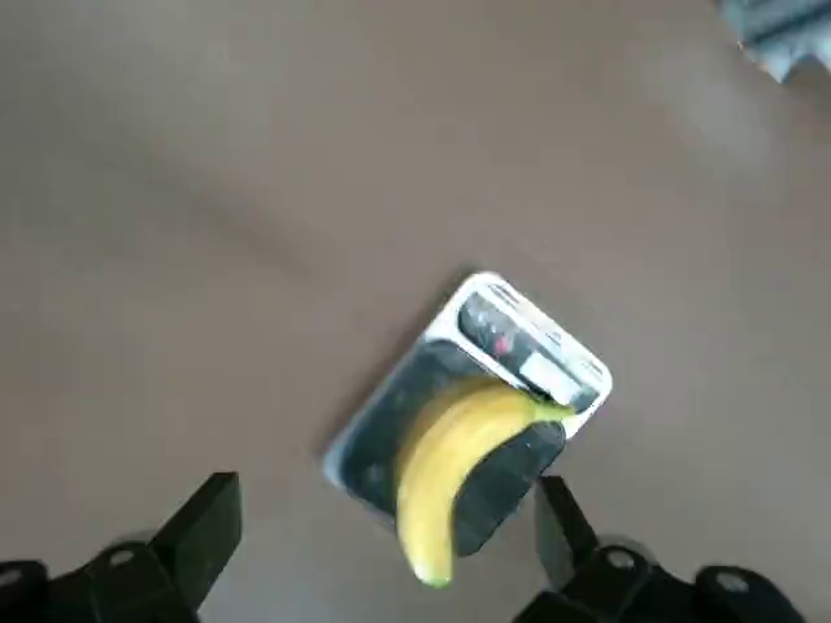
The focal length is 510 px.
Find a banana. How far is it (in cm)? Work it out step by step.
Pixel: (471, 418)
Endpoints: (400, 543), (514, 388)
Size in pixels = sqrt((514 - 400)^2 + (543 - 388)^2) = 192 px
Physical size ≈ 13.7 cm
Depth = focal length * physical size / size in pixels = 510 * 13.7 / 192 = 36.4 cm
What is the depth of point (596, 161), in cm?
37.8
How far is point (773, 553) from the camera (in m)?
0.464
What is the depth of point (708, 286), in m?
0.406
